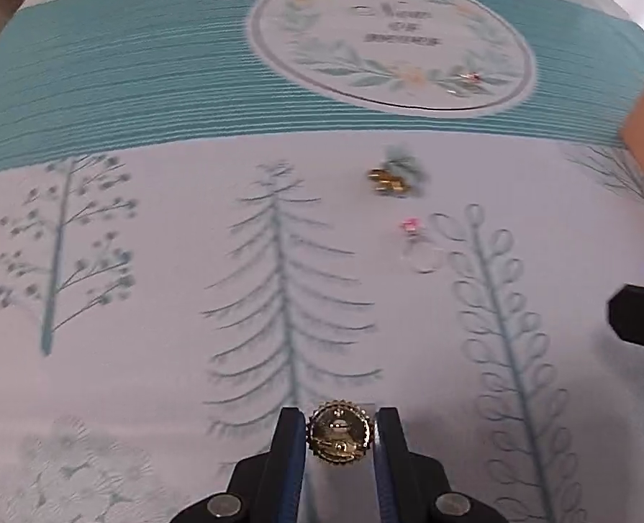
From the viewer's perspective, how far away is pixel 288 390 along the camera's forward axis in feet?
0.50

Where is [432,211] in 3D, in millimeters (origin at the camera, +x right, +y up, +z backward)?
(50, 23, -195)

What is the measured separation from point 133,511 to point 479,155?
22.5cm

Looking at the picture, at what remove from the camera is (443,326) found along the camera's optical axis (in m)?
0.17

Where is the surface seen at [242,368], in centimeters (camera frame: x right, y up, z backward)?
(-2.9, -3.8, -15.5)

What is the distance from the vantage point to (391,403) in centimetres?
15.1

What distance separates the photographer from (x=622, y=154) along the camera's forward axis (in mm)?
233

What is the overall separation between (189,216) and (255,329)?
6.1 cm

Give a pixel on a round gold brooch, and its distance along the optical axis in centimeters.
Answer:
(338, 442), 12.0 centimeters

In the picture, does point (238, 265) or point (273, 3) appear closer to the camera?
point (238, 265)

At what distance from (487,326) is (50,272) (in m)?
0.19

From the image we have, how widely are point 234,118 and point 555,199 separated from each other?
0.566ft

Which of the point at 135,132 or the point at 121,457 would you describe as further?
the point at 135,132

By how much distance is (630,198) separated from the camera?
0.21 meters

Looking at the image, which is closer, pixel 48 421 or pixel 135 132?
pixel 48 421

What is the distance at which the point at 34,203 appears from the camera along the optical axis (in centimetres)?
19.0

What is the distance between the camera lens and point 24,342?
15.4 cm

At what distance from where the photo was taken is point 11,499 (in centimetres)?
12.1
